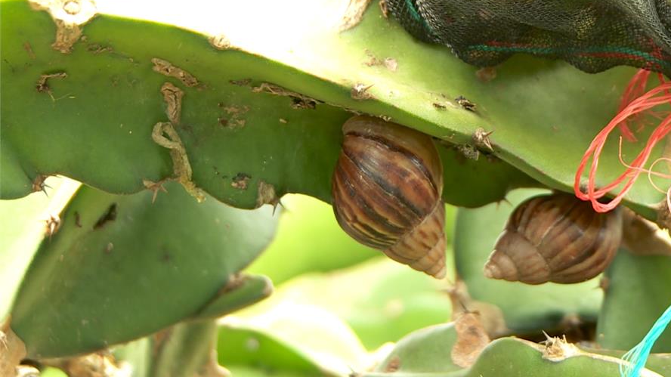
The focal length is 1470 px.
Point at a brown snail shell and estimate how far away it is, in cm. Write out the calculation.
Pixel: (391, 192)
Opposite edges: (357, 115), (431, 276)
Span in pixels = sqrt((431 - 357)^2 + (276 - 115)^2) = 177 px
Physical span ≈ 6.2 cm
Depth = focal length * physical span / span in pixels = 1470 * 6.2 / 177 = 51.5 cm
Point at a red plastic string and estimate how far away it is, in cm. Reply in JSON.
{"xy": [660, 131], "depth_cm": 53.2}
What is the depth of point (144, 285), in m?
0.577
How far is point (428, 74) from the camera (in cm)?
50.8
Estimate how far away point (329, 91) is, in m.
0.479
